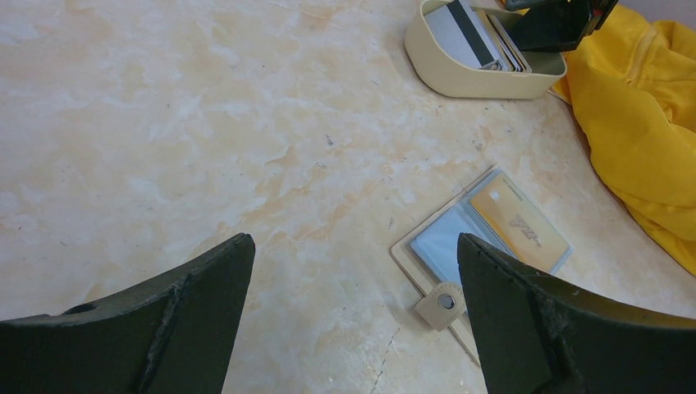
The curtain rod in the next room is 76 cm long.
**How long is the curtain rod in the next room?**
76 cm

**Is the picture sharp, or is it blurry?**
Fairly sharp overall

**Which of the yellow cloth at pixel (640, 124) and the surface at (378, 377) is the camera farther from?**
the yellow cloth at pixel (640, 124)

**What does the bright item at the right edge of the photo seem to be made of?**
It seems to be made of fabric.

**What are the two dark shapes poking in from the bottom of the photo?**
The gripper's fingers

